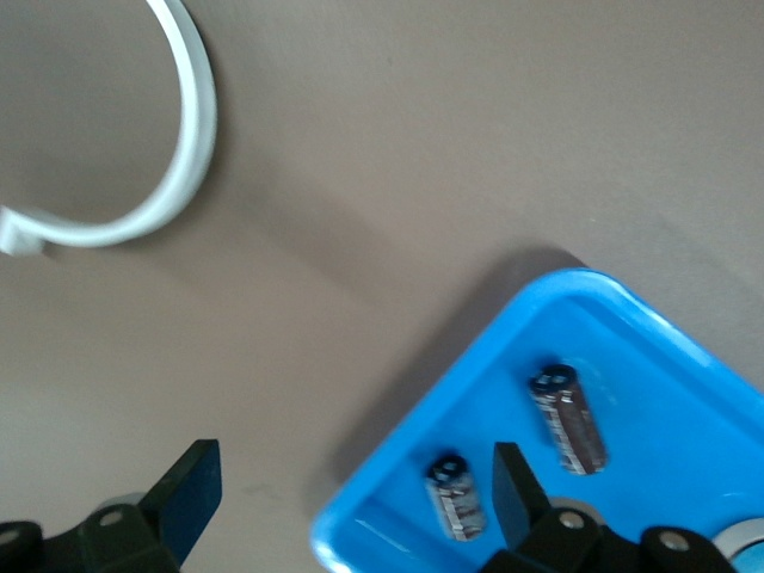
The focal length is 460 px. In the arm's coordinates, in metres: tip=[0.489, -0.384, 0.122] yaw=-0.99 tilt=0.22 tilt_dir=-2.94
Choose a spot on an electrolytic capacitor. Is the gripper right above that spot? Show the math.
Electrolytic capacitor: pixel (555, 388)
Where the gripper would land: (385, 331)
Gap right in the picture ~ 0.098 m
Gap up in the picture ~ -0.022 m
Picture right, in the arm's axes = (cos(yaw), sin(yaw)) = (cos(-0.99), sin(-0.99)) = (0.549, -0.836)
Picture up, in the arm's axes = (-sin(yaw), cos(yaw)) = (0.836, 0.549)
Move = gap right * picture right + gap up * picture up = 0.098 * (0.549, -0.836) + (-0.022) * (0.836, 0.549) = (0.035, -0.094) m
Goal = tip + move = (0.489, -0.384) + (0.035, -0.094) = (0.524, -0.478) m
Length of the move = sqrt(0.035**2 + (-0.094)**2) = 0.100 m
Lined up (within 0.02 m)? 0.100 >= 0.02, so no
